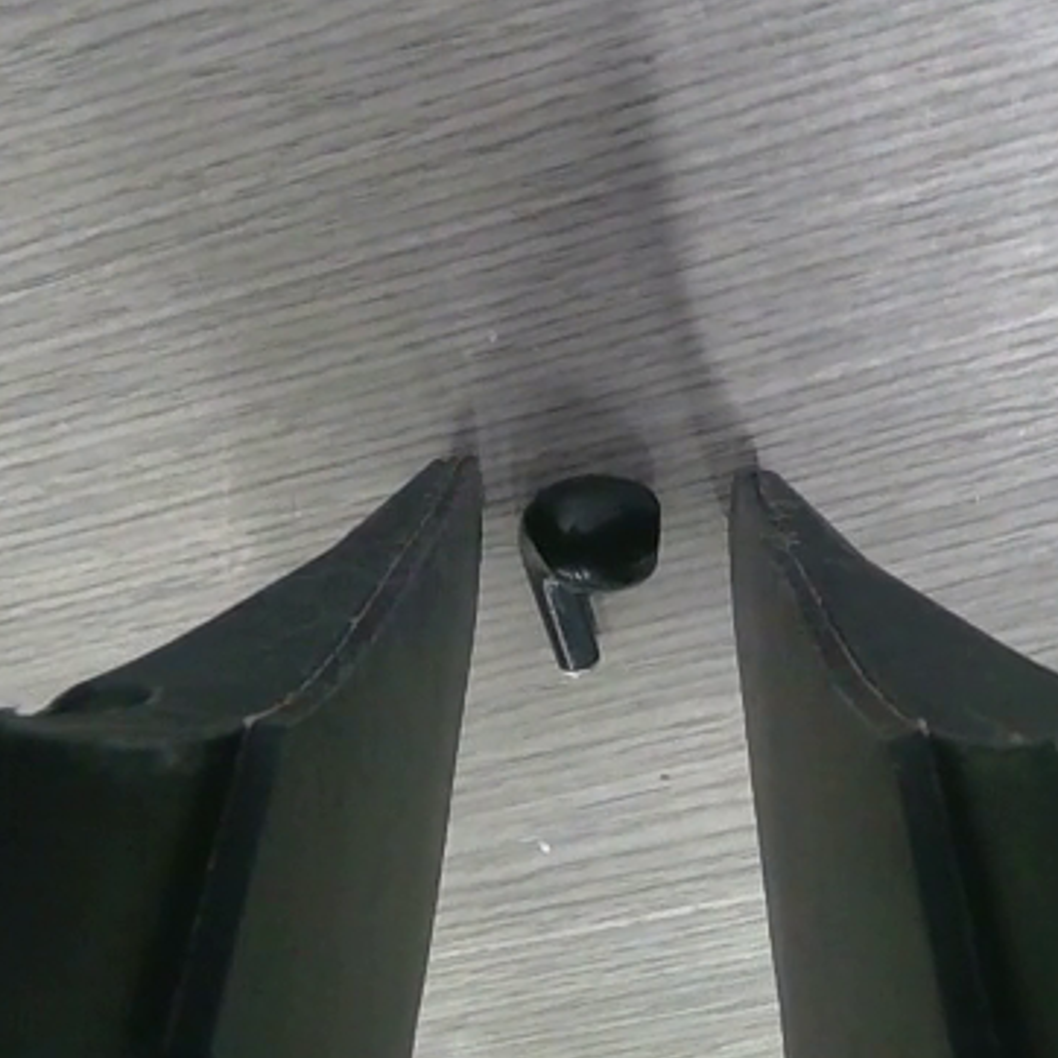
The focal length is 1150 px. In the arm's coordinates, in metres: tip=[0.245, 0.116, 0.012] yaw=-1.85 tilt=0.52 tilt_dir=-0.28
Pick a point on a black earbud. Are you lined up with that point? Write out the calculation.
Black earbud: pixel (588, 527)
Where the gripper would land: (599, 501)
Gap right in the image ≈ -0.001 m
Gap up in the image ≈ -0.002 m
Image right, in the arm's axes = (cos(yaw), sin(yaw)) = (cos(-1.85), sin(-1.85)) = (-0.276, -0.961)
Image up, in the arm's axes = (-sin(yaw), cos(yaw)) = (0.961, -0.276)
Move = gap right × image right + gap up × image up = -0.001 × (-0.276, -0.961) + (-0.002) × (0.961, -0.276) = (-0.002, 0.002) m
New position = tip + move = (0.245, 0.116) + (-0.002, 0.002) = (0.243, 0.118) m
Distance to move = √((-0.002)² + 0.002²) = 0.003 m
Lined up (within 0.02 m)? 0.003 < 0.02, so yes
